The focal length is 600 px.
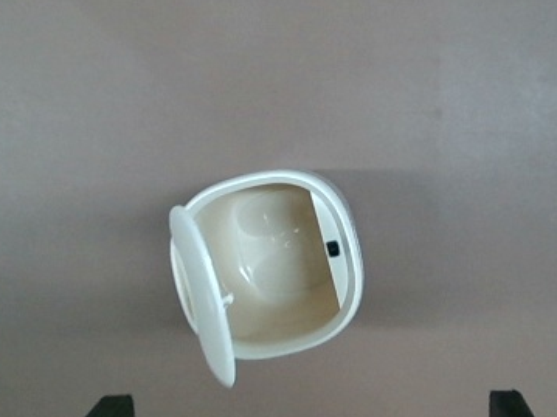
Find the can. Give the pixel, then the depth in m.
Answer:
(290,278), 0.537 m

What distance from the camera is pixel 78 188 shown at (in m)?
0.583

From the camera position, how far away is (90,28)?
56.3cm

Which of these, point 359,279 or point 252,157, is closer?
point 359,279

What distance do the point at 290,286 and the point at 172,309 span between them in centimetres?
12.2

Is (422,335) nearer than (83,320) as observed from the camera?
Yes

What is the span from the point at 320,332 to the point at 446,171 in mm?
199

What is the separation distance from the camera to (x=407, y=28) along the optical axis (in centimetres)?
51.8

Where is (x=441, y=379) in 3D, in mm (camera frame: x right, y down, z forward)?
(153, 161, 554)

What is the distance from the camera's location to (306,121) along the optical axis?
543mm

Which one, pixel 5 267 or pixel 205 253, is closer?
pixel 205 253

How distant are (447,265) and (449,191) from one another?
6.9 cm

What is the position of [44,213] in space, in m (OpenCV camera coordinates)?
(-0.217, 0.004, 0.592)

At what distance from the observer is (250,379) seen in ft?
1.909

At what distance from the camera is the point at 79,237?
0.589 m

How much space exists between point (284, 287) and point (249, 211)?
0.244 ft

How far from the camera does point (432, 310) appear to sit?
547 millimetres

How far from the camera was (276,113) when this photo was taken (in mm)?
546
